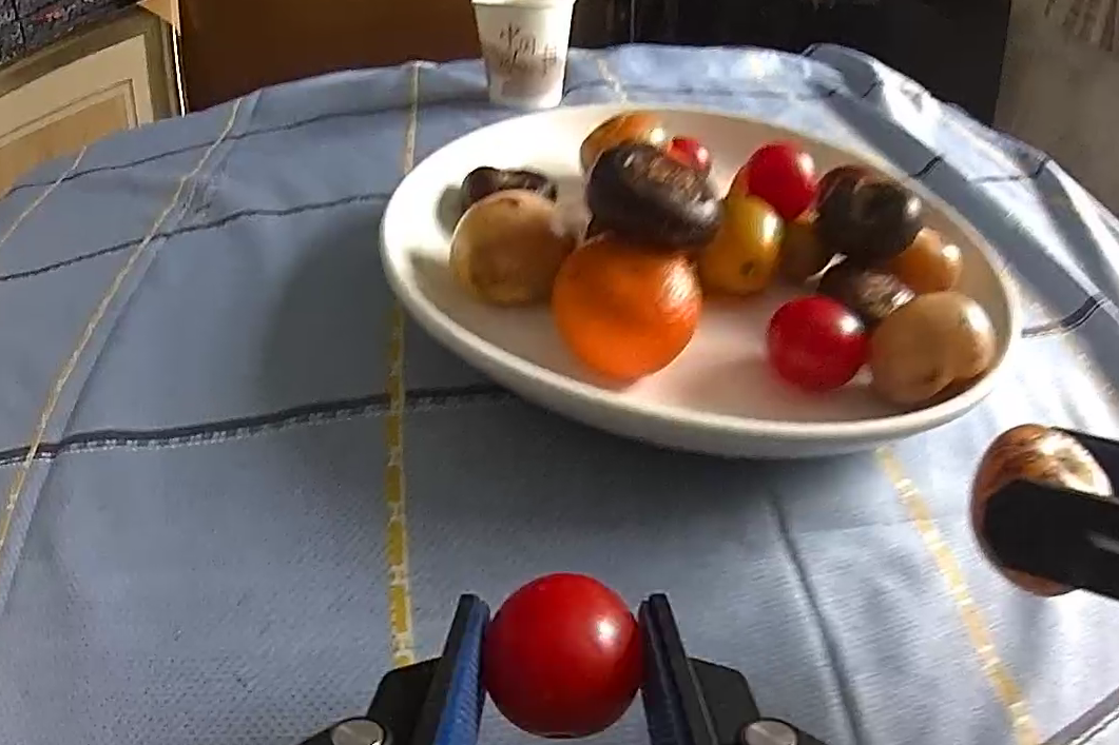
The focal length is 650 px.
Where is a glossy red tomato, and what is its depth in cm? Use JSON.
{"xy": [564, 657], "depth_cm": 10.4}
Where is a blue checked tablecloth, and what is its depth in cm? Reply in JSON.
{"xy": [148, 416], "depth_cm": 20.7}
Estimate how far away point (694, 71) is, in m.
0.49
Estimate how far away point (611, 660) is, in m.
0.11
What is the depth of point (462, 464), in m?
0.19
